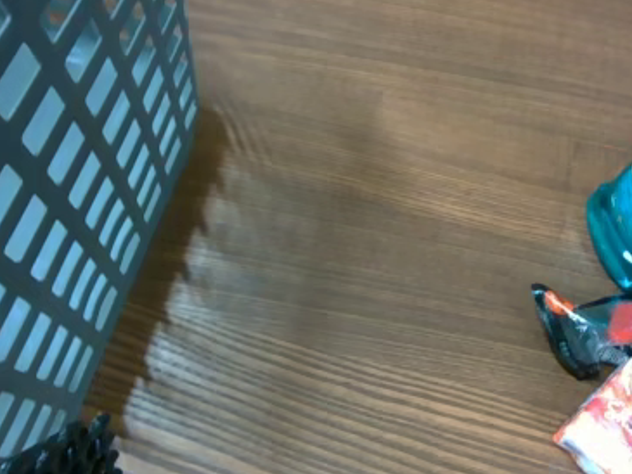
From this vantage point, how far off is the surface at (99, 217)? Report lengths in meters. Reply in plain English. Measured from the camera, the surface at (99, 217) is 0.300 m away.
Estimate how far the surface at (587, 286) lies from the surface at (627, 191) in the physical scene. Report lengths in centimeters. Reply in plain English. The estimated distance from the surface at (587, 286) to the surface at (627, 191) is 7.8 cm.
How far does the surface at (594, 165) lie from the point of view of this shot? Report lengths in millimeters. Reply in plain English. Along the camera's viewing axis, the surface at (594, 165) is 434 mm out.
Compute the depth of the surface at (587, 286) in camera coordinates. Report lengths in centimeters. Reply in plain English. Along the camera's viewing axis, the surface at (587, 286) is 39.0 cm out.
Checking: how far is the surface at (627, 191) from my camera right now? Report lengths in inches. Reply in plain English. The surface at (627, 191) is at a depth of 13.8 in.
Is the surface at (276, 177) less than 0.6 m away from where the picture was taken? Yep.
